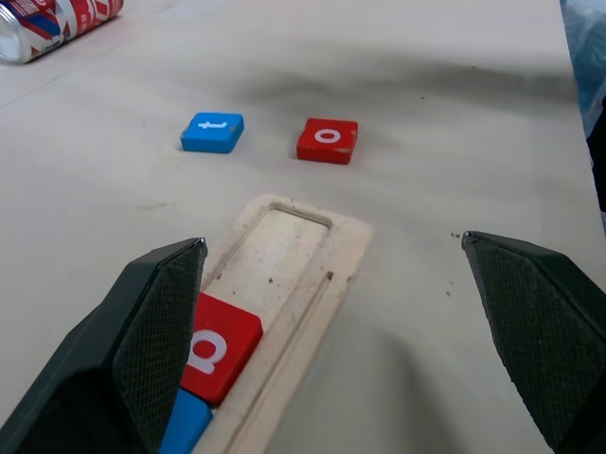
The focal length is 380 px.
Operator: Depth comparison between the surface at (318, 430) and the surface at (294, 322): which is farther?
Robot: the surface at (294, 322)
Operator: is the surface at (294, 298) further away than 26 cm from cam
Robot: no
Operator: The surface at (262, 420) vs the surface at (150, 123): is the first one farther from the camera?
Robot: no
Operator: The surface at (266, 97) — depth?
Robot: 26.5 cm
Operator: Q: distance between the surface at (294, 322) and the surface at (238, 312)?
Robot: 2.1 cm
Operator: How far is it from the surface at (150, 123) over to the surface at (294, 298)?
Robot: 17.3 cm
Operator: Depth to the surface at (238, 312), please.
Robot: 13.3 cm
